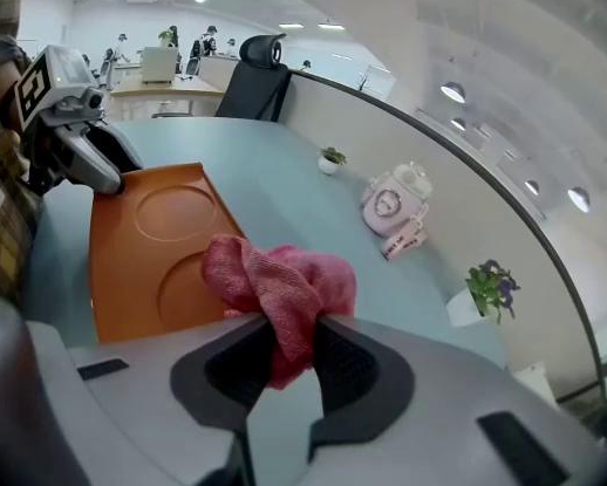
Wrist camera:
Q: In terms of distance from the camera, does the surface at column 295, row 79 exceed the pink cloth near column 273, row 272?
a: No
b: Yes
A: b
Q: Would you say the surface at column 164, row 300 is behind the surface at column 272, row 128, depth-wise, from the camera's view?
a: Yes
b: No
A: b
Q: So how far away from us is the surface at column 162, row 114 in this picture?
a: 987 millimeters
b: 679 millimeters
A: b
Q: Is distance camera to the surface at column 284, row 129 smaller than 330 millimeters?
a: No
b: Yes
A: a
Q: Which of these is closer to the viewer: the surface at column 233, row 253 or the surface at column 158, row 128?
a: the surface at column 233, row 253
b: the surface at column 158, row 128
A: a
